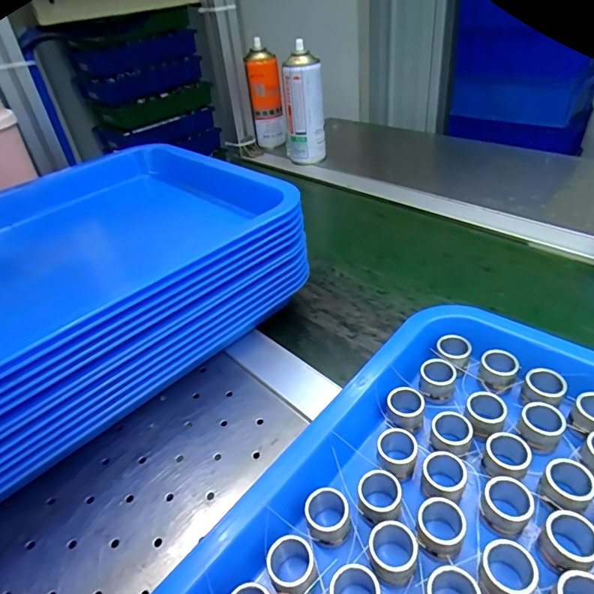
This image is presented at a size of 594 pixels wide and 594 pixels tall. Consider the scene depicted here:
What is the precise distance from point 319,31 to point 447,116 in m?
0.62

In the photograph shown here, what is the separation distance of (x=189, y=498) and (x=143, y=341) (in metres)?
0.11

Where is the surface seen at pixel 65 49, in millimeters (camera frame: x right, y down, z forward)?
(-676, -724, 1248)

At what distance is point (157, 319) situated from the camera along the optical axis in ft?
0.99

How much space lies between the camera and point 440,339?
333mm

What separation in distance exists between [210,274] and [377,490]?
186mm

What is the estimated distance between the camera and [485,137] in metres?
1.77

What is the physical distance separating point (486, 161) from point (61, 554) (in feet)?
6.51

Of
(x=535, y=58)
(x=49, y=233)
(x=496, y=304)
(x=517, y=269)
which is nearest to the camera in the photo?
(x=496, y=304)

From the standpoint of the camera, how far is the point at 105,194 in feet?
1.67

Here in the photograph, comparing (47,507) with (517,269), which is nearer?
(47,507)

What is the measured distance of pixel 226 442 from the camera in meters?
0.31

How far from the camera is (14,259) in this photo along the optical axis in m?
0.48

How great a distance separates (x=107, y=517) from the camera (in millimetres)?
279

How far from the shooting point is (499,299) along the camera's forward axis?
1.348 ft

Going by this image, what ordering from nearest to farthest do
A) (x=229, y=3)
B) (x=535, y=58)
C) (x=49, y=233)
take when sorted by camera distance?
(x=49, y=233), (x=229, y=3), (x=535, y=58)

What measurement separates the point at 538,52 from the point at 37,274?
1696mm

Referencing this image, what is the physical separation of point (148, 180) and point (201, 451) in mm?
345

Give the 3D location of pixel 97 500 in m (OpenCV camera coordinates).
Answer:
(-0.135, 0.138, 0.289)

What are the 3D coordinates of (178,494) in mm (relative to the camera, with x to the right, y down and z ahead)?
(-79, 133, 286)

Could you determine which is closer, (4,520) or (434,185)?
(4,520)

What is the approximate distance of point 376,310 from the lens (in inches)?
16.52

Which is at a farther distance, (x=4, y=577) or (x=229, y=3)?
(x=229, y=3)
